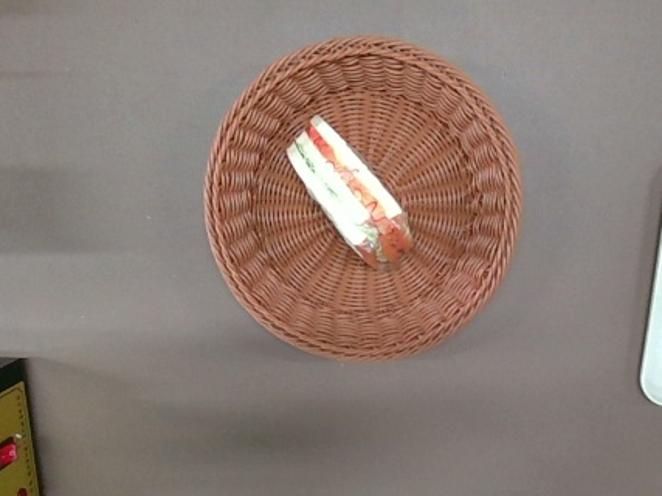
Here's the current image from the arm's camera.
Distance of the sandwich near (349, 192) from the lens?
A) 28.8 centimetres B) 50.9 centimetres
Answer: B)
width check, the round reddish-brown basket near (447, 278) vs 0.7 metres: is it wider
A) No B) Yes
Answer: A)
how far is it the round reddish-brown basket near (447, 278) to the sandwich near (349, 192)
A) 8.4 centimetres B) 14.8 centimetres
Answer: B)
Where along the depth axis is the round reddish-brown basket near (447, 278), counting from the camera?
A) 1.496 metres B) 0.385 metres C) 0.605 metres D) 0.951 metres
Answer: C)
